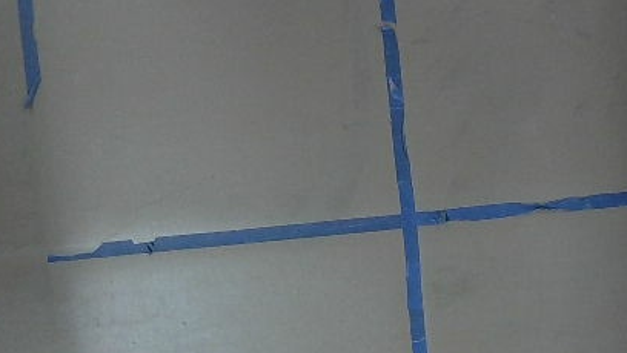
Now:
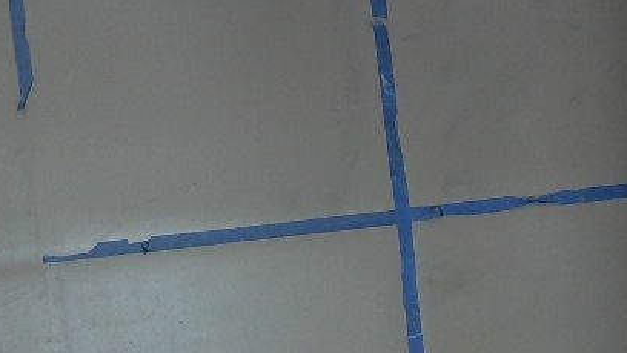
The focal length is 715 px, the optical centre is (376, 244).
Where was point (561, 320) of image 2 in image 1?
[565, 326]
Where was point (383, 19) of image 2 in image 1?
[392, 23]
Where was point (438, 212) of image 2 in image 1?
[444, 217]
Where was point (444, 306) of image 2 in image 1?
[449, 311]
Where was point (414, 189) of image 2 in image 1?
[420, 193]
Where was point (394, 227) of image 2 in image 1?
[399, 231]
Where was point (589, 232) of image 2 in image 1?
[594, 239]
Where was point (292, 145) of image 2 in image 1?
[299, 147]
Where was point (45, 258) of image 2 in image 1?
[49, 257]
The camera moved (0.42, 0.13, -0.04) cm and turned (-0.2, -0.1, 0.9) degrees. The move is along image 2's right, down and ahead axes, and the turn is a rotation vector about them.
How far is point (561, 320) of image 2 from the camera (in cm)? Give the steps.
In image 1: (565, 326)
Lens distortion: small
Corrected for the turn = (565, 326) rotated by (0.2, 0.1, -0.9) degrees = (568, 321)
Disparity in x = 568 − 561 = 7 px, too small to triangulate
Estimated depth ≈ 50.1 cm
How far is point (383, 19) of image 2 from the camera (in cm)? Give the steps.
In image 1: (392, 23)
Lens distortion: small
Corrected for the turn = (392, 23) rotated by (0.2, 0.1, -0.9) degrees = (390, 20)
Disparity in x = 390 − 383 = 7 px, too small to triangulate
Estimated depth ≈ 48.4 cm
